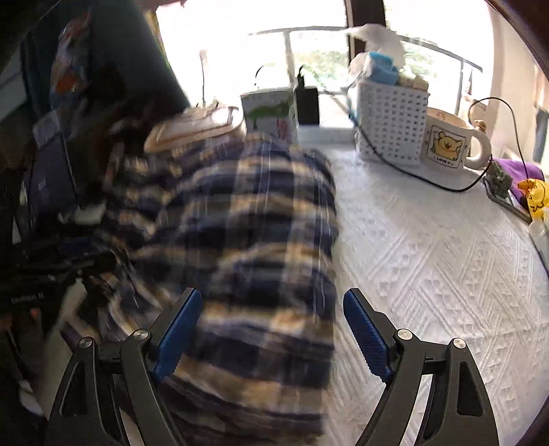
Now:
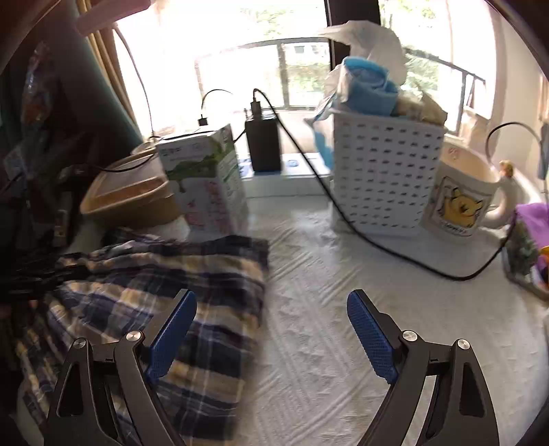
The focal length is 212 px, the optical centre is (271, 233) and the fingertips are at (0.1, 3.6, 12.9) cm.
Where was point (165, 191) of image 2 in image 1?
[239, 129]
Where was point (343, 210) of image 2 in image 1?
[369, 140]
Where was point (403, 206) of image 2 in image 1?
[407, 142]
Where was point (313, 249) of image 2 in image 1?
[351, 168]
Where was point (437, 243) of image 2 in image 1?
[433, 173]
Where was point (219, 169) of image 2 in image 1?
[289, 111]
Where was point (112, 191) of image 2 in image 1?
[176, 134]
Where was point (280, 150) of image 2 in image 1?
[319, 109]
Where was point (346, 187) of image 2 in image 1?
[369, 128]
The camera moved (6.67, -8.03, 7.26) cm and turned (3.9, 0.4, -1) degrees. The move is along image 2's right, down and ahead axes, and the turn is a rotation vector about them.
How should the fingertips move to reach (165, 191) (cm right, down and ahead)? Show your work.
Match in image 1: (239, 129)
Lens distortion: too large to triangulate
Estimated depth ~ 21.2 cm
Right of the camera ~ -11.8 cm
Down from the camera ~ -4.7 cm
From the fingertips = (right, down, depth) - fingertips = (-11.8, -4.7, 21.2) - (0.1, 3.6, 12.9) = (-11.9, -8.3, 8.3) cm
Between the fingers? no
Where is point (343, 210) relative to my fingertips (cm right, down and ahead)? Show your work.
Match in image 1: (369, 140)
Lens distortion: too large to triangulate
Estimated depth ~ 18.0 cm
Right of the camera ~ 6.4 cm
Down from the camera ~ -2.1 cm
From the fingertips = (right, down, depth) - fingertips = (6.4, -2.1, 18.0) - (0.1, 3.6, 12.9) = (6.3, -5.7, 5.1) cm
Between the fingers? no
